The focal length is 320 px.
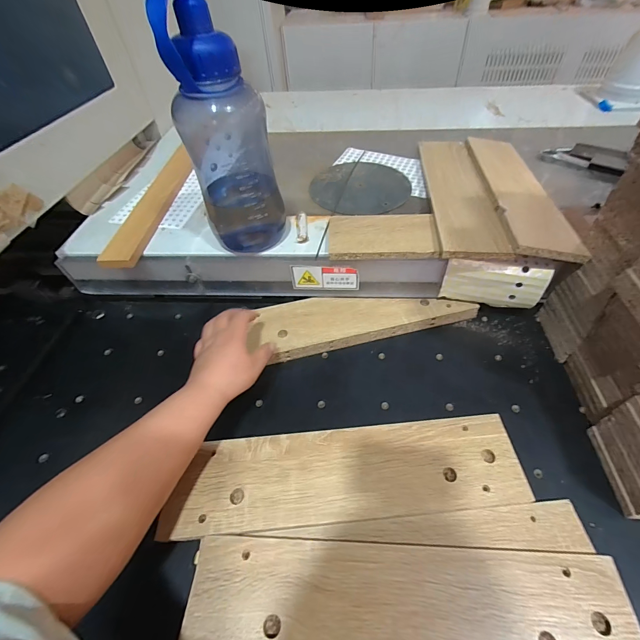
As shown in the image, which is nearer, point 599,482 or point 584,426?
point 599,482

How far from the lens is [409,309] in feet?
1.613

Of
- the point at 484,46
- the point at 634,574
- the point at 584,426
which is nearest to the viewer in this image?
the point at 634,574

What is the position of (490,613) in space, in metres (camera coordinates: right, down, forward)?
(0.143, 0.243, 0.276)

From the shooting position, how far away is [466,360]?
0.457 meters

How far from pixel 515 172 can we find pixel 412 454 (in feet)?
1.551

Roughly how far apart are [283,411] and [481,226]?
14.34 inches

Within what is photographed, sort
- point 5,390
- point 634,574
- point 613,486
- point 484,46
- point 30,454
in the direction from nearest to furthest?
point 634,574, point 613,486, point 30,454, point 5,390, point 484,46

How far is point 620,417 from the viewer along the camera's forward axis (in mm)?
338

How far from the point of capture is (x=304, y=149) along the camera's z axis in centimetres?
65.8

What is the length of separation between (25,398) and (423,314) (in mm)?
577

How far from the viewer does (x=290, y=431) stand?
404mm

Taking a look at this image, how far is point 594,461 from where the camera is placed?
1.198 ft

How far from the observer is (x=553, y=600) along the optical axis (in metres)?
0.283

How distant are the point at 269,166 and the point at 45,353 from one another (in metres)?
0.458

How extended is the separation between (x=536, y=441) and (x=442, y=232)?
282mm

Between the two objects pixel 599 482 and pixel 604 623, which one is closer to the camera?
pixel 604 623

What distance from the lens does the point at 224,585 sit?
0.310 m

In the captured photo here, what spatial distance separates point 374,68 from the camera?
5.814ft

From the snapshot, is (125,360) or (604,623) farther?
(125,360)

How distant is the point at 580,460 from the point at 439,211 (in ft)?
1.175

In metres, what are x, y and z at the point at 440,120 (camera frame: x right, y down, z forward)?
(0.279, -0.462, 0.711)

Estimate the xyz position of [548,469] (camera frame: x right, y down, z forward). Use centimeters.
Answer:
(26.0, 16.7, 36.3)
